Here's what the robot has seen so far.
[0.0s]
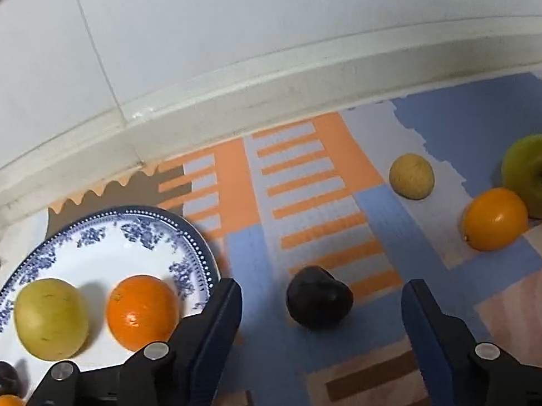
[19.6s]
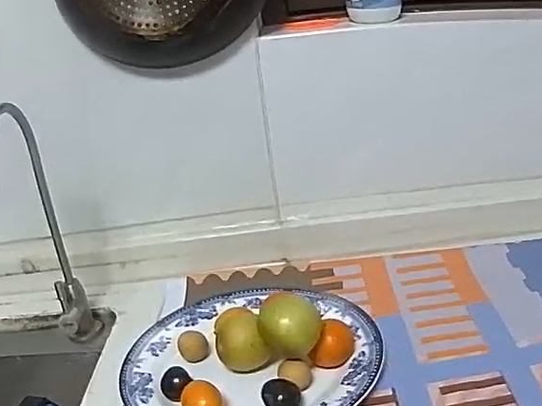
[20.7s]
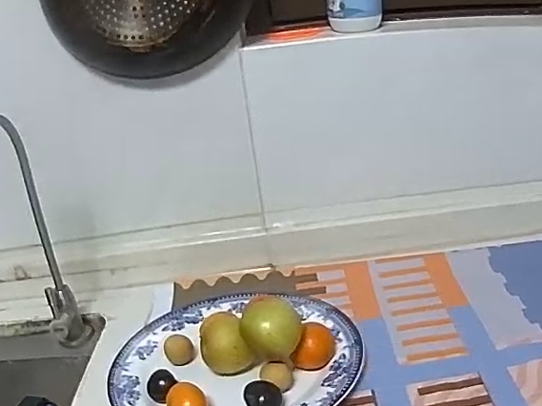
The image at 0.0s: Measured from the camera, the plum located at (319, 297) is 0.143 m away.
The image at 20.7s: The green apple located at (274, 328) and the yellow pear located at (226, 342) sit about 0.048 m from each other.
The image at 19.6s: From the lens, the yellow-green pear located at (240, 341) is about 0.450 m away.
